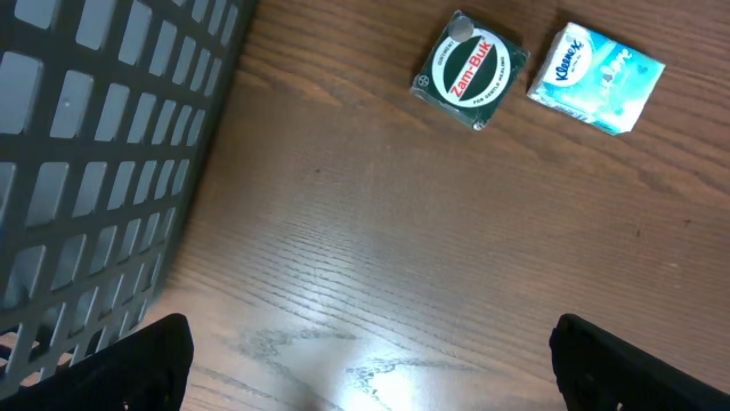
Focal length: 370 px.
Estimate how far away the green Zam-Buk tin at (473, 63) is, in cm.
25.5
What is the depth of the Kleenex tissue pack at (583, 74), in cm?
25.9
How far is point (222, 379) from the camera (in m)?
0.33
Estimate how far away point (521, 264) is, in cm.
30.2
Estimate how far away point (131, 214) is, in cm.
20.9
